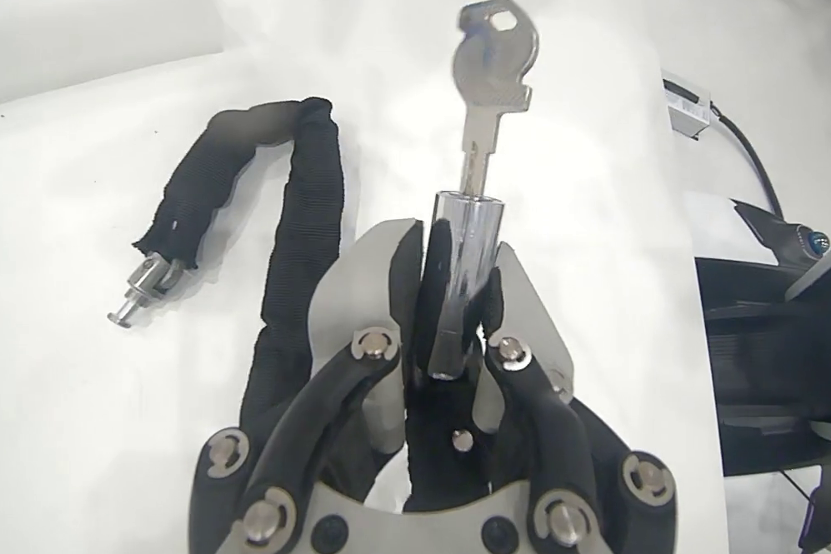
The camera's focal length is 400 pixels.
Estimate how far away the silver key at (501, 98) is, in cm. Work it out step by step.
Actual size ≈ 1.7 cm
Endpoints: (460, 93), (529, 102)
Apparent size = sqrt((529 - 460)^2 + (102 - 93)^2) = 70 px
Depth = focal length * actual size / apparent size = 400 * 1.7 / 70 = 9.7 cm
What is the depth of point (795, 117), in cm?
135.7
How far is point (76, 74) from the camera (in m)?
0.202
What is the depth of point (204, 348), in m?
0.180
